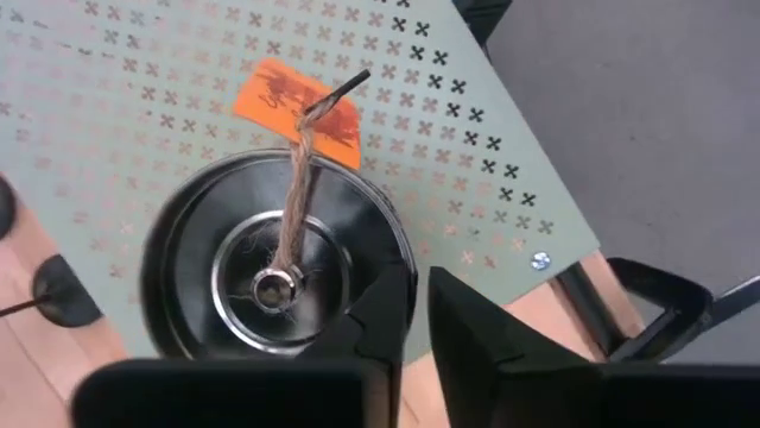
Q: In terms of distance from the camera, is the black holder at (62, 301) closer or farther than the orange tag at (278, 93)?
A: farther
Q: The black holder at (62, 301) doesn't move. Which way, right or left, does the orange tag at (278, 93) need to travel in the image to reach it?
A: left
Q: Direction in the image for moving the orange tag at (278, 93) to the black holder at (62, 301)? Answer up or down.
A: down
